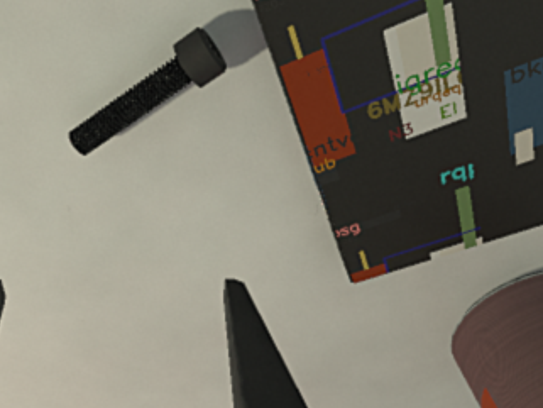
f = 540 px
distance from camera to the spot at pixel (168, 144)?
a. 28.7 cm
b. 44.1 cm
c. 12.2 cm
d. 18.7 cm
d
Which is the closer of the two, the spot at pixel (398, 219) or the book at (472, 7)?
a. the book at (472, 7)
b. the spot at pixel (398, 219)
a
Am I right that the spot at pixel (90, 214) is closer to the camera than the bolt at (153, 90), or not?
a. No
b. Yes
a
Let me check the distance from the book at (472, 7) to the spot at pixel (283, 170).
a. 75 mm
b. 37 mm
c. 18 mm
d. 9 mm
a
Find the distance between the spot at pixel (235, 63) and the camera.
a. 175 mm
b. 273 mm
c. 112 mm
a
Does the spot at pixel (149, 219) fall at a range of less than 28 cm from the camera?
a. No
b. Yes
b
